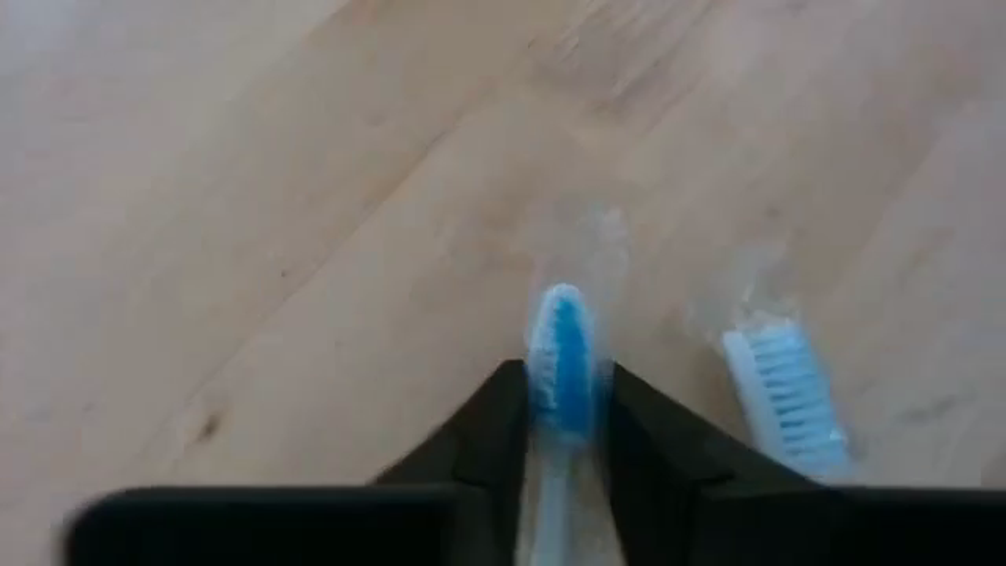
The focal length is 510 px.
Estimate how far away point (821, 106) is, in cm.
11.8
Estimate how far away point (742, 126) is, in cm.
11.7
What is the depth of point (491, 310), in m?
0.107
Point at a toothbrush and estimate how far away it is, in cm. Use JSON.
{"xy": [560, 345], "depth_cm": 9.7}
